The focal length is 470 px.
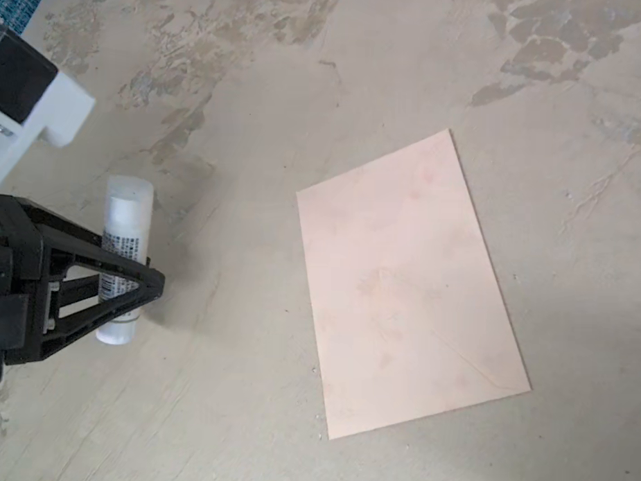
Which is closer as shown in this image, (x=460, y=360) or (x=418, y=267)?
(x=460, y=360)

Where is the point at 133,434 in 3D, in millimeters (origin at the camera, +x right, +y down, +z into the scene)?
(-126, 124, 316)

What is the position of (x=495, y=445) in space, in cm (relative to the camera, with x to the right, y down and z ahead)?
(8.9, 9.8, 22.6)

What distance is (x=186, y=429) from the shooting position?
301mm

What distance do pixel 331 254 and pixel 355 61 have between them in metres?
0.15

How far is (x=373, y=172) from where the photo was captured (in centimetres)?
32.0

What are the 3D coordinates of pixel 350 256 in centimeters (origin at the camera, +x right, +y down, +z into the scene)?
(2.0, 1.1, 30.0)

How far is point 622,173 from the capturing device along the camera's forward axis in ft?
0.83

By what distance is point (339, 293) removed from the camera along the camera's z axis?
0.29m

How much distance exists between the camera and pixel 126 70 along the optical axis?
19.12 inches

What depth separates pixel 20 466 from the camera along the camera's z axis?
13.61 inches

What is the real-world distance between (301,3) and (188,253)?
22.2 cm

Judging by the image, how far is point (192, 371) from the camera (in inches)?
12.48

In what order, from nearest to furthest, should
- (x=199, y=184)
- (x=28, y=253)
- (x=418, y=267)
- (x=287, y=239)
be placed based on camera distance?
(x=28, y=253)
(x=418, y=267)
(x=287, y=239)
(x=199, y=184)

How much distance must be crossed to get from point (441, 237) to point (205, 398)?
0.589ft

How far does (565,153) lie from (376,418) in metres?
0.18

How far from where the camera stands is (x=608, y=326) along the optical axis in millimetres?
227

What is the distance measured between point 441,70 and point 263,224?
160 mm

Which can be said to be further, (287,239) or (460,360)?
(287,239)

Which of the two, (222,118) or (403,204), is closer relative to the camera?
(403,204)

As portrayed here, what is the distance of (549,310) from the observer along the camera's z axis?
0.790 ft

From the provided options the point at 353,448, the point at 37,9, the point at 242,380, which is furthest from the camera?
the point at 37,9

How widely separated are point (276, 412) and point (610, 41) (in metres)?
0.29
